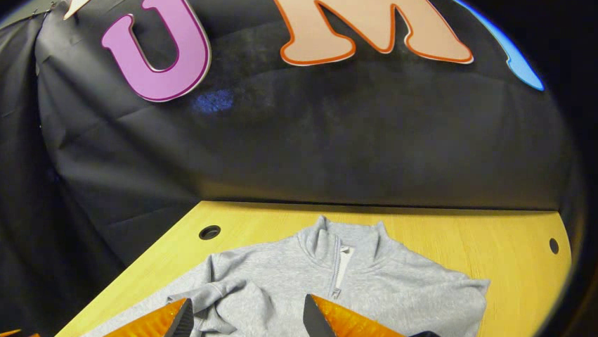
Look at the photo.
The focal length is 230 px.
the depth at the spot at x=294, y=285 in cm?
31.8 cm

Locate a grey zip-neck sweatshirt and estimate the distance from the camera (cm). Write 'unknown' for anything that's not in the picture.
x=400, y=287, 25.5 cm

